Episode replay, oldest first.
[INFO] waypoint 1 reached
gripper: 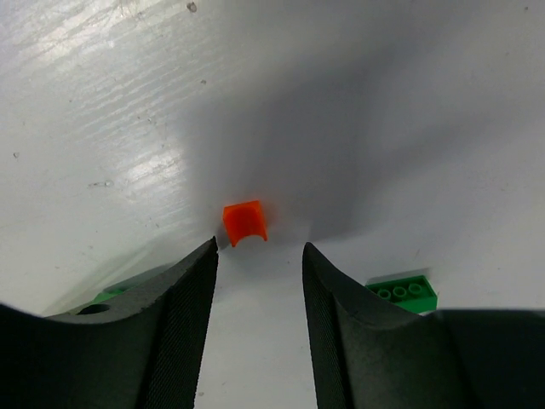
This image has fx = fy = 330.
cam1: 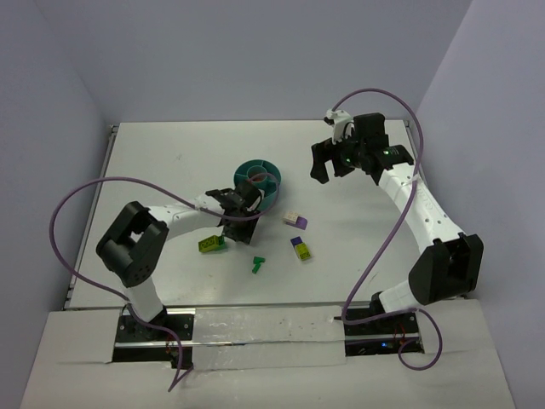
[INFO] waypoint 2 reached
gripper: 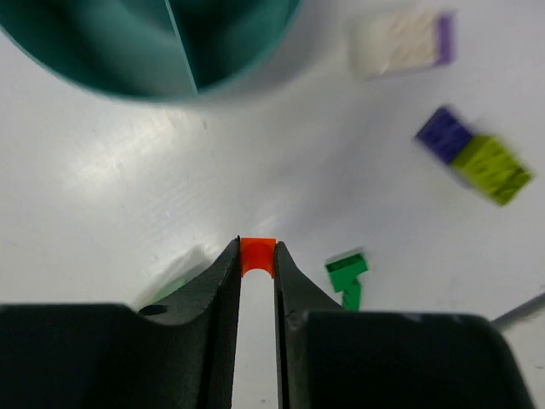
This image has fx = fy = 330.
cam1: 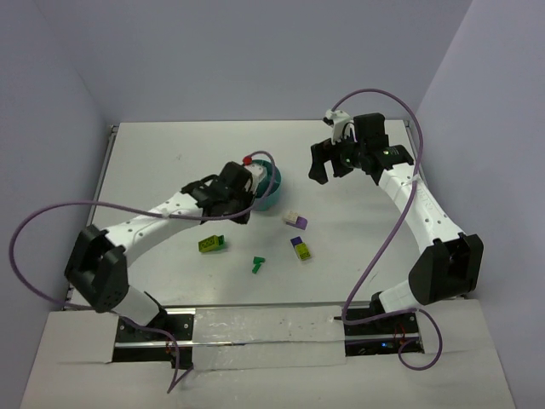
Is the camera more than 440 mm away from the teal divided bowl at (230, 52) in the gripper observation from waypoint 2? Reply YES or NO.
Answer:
NO.
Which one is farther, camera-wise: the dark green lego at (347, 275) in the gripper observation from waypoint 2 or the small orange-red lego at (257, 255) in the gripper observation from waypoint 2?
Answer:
The dark green lego.
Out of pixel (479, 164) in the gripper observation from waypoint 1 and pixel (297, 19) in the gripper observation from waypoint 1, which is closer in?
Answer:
Pixel (297, 19) in the gripper observation from waypoint 1.
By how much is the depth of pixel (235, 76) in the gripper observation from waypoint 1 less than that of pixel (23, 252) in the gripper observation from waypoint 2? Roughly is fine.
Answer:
141 mm.
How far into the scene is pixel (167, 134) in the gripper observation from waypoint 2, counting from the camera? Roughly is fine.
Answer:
242 mm.
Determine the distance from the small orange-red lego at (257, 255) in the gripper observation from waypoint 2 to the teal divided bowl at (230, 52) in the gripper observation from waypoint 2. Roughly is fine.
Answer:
144 mm.
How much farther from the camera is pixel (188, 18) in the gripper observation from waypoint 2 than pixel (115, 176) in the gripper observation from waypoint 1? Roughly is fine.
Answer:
46 mm.
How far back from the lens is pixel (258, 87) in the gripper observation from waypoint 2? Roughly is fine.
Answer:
238 mm.
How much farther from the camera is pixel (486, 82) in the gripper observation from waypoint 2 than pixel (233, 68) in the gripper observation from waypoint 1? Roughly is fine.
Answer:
133 mm.
